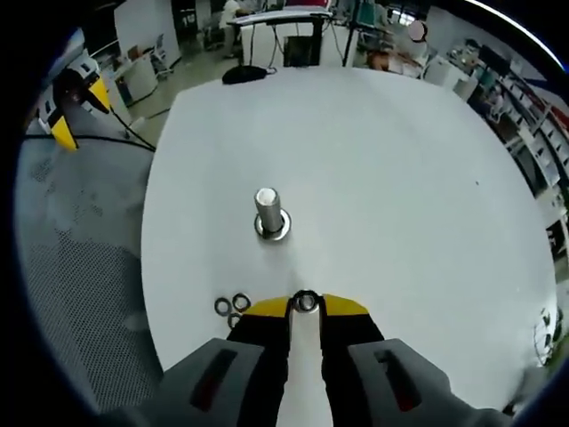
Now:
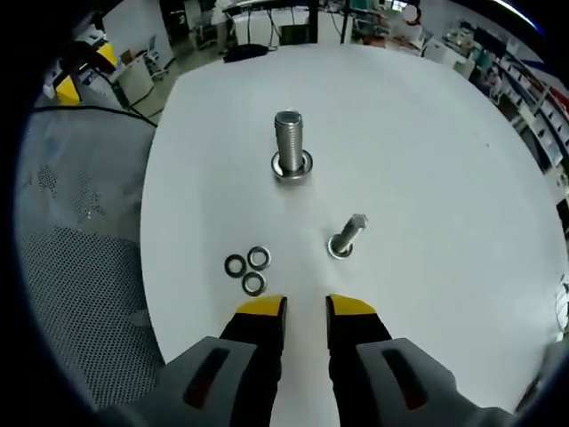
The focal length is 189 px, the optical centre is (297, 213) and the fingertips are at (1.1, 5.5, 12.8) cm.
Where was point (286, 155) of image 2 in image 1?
[266, 219]
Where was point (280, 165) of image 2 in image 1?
[261, 225]
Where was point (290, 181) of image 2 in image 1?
[271, 240]
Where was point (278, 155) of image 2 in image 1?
[260, 217]
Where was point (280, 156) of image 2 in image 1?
[261, 219]
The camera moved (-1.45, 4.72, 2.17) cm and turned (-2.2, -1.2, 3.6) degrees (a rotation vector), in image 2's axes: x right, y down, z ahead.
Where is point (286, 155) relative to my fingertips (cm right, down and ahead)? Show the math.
In image 1: (266, 219)
Lens distortion: small
Corrected for the turn = (266, 219) rotated by (2.2, 1.2, -3.6) degrees = (270, 214)
Disparity in y = 214 - 155 = 59 px
Pixels from centre = 214 - 213 = 1 px
Depth = (focal length * move down - pixels from centre * move ahead) / disparity = (189 * 4.72 - 1 * 2.17) / 59 = (892.08 - 2.17) / 59 = 889.91 / 59 = 15.1 cm
Right of the camera ≈ -0.9 cm
Down from the camera ≈ -4.9 cm
Offset = (right, down, depth) - fingertips = (-0.9, -4.9, 15.1) - (1.1, 5.5, 12.8) = (-2.0, -10.4, 2.3) cm
Is that point where the fingertips would close? no
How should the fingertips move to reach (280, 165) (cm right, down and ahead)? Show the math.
In image 1: (261, 225)
Lens distortion: small
Corrected for the turn = (261, 225) rotated by (2.2, 1.2, -3.6) degrees = (266, 220)
Disparity in y = 220 - 165 = 55 px
Pixels from centre = 220 - 213 = 7 px
Depth = (focal length * move down - pixels from centre * move ahead) / disparity = (189 * 4.72 - 7 * 2.17) / 55 = (892.08 - 15.19) / 55 = 876.89 / 55 = 15.9 cm
Right of the camera ≈ -1.4 cm
Down from the camera ≈ -4.2 cm
Offset = (right, down, depth) - fingertips = (-1.4, -4.2, 15.9) - (1.1, 5.5, 12.8) = (-2.5, -9.7, 3.1) cm
Is that point where the fingertips would close? no
